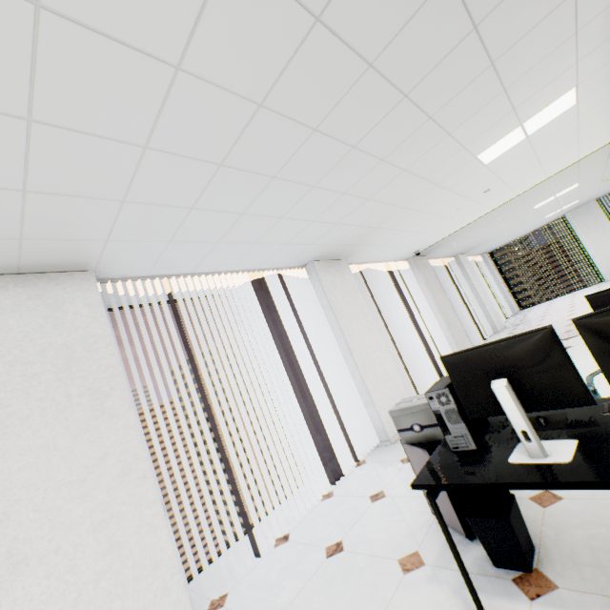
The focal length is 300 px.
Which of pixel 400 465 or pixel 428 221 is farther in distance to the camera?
pixel 428 221

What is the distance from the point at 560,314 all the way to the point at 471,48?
9.64 meters

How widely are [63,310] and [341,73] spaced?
2.66 metres

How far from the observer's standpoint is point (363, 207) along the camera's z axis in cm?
376

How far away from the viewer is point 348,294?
5.24m

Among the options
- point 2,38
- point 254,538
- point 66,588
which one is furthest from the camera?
point 254,538

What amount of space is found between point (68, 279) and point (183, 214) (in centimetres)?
113

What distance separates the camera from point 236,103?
172 cm

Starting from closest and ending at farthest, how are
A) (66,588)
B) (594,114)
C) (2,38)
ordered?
1. (2,38)
2. (66,588)
3. (594,114)

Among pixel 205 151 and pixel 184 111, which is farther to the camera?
pixel 205 151

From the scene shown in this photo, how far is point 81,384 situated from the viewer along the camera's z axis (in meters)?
2.34

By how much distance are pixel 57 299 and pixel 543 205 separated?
10888mm

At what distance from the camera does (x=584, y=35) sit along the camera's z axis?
2.36 metres

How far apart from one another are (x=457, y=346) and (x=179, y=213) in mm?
7098

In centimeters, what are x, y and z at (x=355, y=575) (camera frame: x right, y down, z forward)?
(36, 196, 221)

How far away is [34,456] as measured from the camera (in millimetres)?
2021

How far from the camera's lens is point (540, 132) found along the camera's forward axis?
377cm

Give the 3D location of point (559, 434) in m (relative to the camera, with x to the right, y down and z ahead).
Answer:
(1.23, 0.62, 1.47)

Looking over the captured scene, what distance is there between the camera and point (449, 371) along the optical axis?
164 cm

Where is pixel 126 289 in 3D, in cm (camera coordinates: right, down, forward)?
(-194, -17, 330)

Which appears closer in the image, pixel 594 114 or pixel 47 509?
pixel 47 509

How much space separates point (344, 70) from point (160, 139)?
3.76ft

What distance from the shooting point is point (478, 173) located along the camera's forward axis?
4.24m
